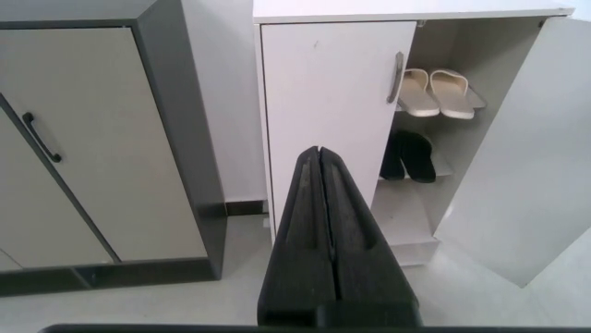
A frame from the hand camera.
**Depth check: is the point at (76, 149) in front of the point at (150, 34) from the camera's point of view? Reply YES or NO.**
NO.

**Depth check: is the point at (399, 55) in front of the point at (461, 165) from the camera's point of view? Reply YES or NO.**
YES.

**Depth check: is the point at (227, 316) in front of the point at (493, 36) from the camera's point of view? Reply YES or NO.**
NO.

